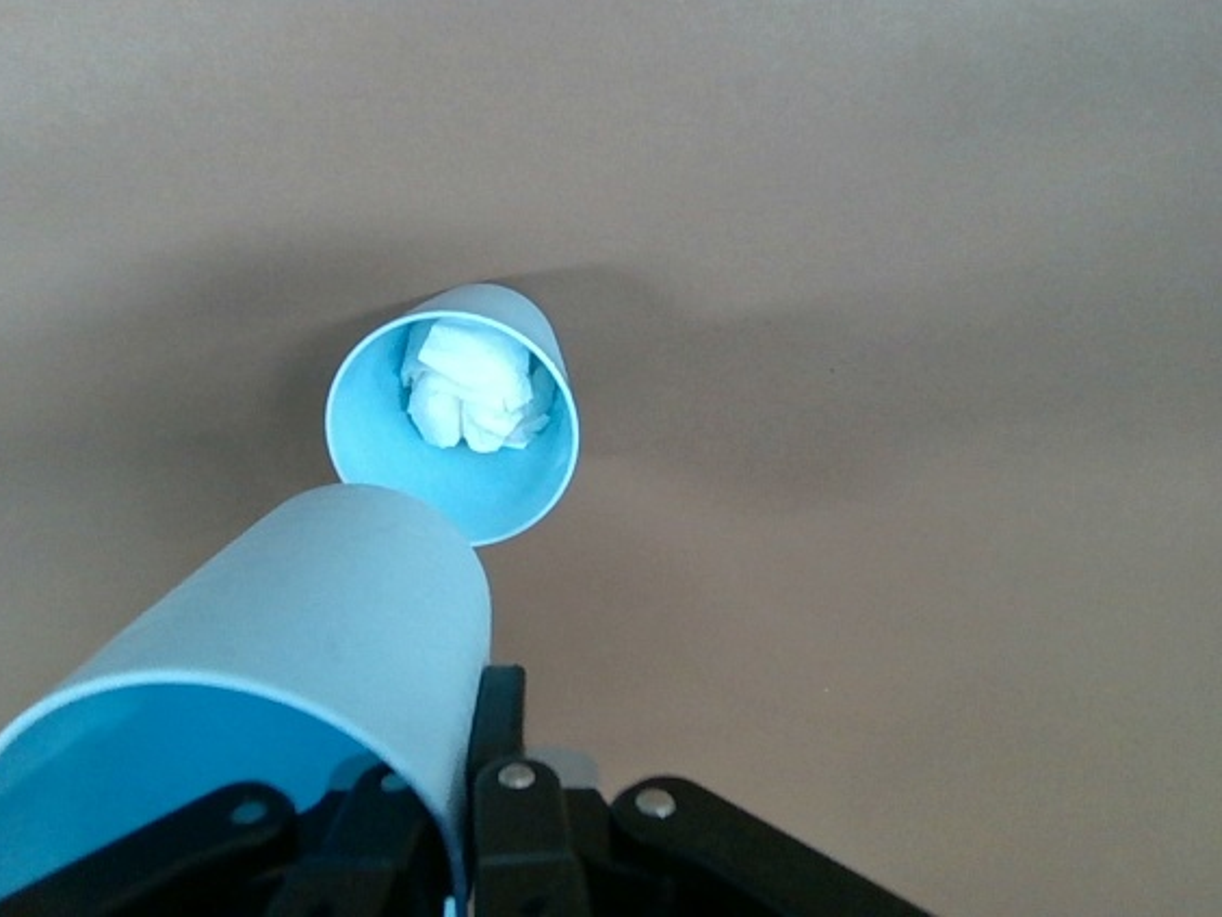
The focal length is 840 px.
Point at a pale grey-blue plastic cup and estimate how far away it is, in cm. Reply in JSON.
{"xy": [319, 655], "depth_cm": 11.7}
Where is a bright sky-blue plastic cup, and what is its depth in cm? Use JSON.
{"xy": [501, 493], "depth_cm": 27.5}
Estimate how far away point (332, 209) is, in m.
0.311
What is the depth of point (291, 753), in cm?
17.4
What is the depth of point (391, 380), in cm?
28.1
